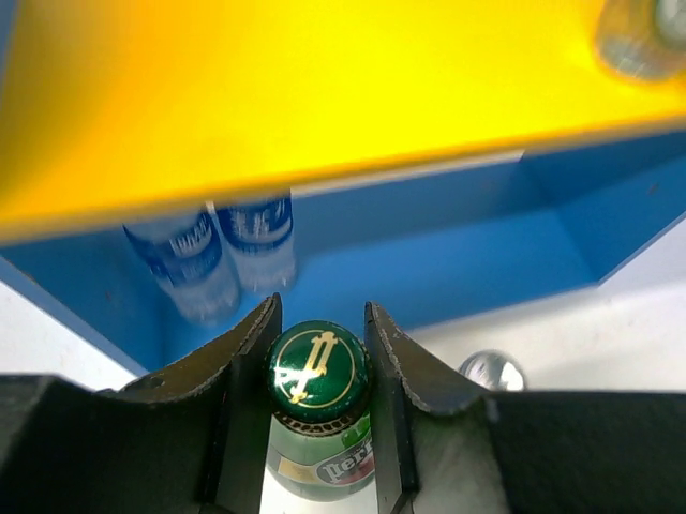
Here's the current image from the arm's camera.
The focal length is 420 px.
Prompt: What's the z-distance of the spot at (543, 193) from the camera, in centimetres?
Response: 54.7 cm

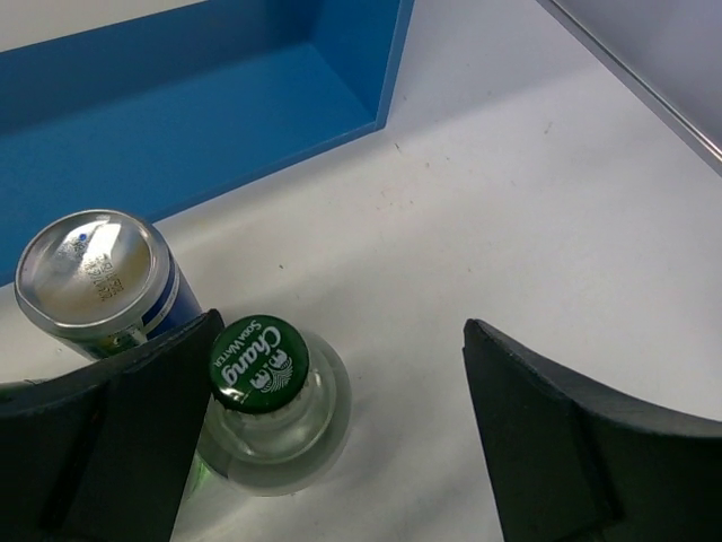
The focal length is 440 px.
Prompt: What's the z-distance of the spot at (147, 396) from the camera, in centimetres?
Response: 9.6 cm

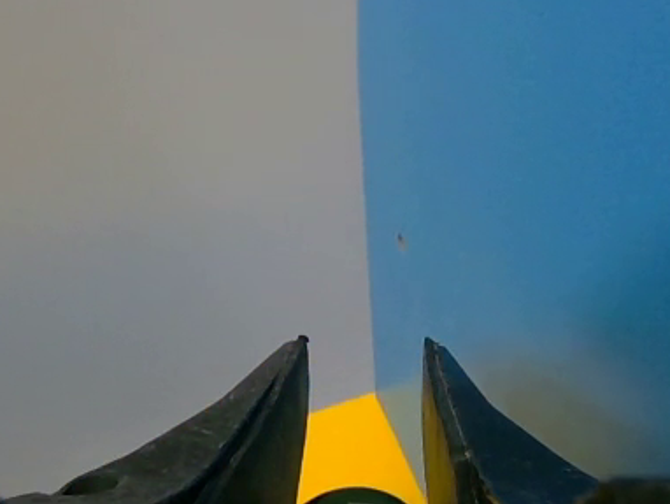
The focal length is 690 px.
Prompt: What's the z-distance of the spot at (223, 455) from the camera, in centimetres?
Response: 8.6 cm

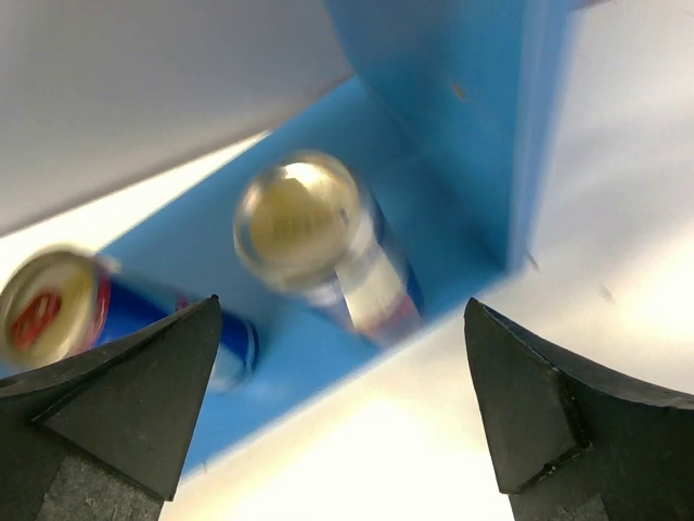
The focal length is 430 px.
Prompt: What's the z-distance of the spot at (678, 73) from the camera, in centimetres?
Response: 27.1 cm

